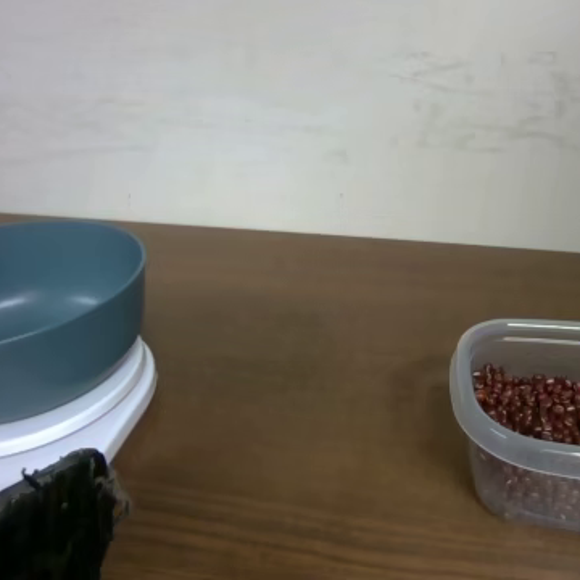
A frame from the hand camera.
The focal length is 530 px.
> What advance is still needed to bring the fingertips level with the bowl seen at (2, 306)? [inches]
about 10.3 inches
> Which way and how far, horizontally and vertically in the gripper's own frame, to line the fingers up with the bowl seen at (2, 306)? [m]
left: 0.265 metres and down: 0.096 metres
